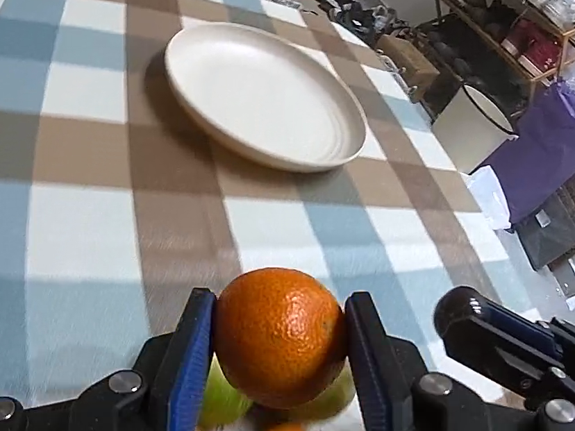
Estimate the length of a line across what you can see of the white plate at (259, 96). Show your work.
Physical span ≈ 19.6 cm
Opposite edges: (168, 45), (359, 149)
Span in the image = √((359 − 168)² + (149 − 45)²) = 217 px
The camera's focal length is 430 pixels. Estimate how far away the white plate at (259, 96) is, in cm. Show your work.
Distance from the camera = focal length × physical span / span in the image = 430 × 19.6 / 217 = 38.8 cm
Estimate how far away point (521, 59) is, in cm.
132.5
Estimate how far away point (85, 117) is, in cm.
28.7
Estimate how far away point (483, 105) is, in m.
1.351
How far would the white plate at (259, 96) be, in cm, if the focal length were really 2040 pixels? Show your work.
Distance from the camera = focal length × physical span / span in the image = 2040 × 19.6 / 217 = 184.3 cm
